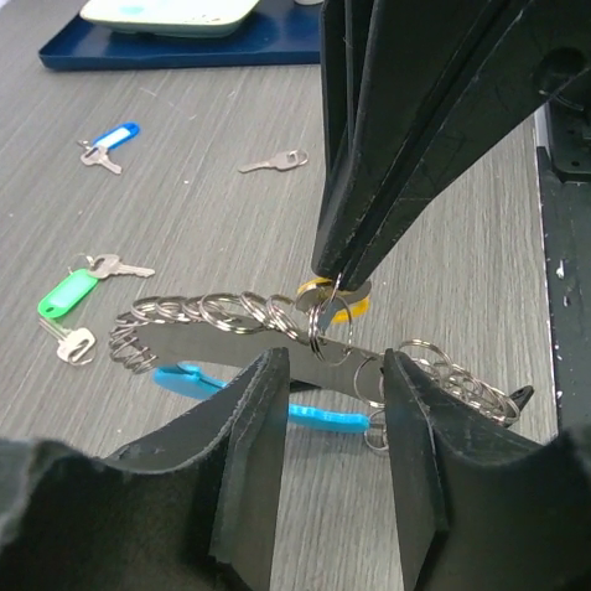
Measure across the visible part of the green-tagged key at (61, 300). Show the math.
True size ≈ 4.2 cm
Endpoints: (46, 316), (88, 273)
Apparent size = √((88 - 46)² + (316 - 273)²) = 60 px
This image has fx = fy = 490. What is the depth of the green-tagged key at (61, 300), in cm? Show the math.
Depth = focal length × true size / apparent size = 490 × 4.2 / 60 = 34.3 cm
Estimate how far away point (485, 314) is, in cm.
31.1
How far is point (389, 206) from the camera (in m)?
0.114
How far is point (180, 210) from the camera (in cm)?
39.5
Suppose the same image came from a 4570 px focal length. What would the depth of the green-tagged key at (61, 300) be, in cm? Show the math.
Depth = focal length × true size / apparent size = 4570 × 4.2 / 60 = 319.9 cm
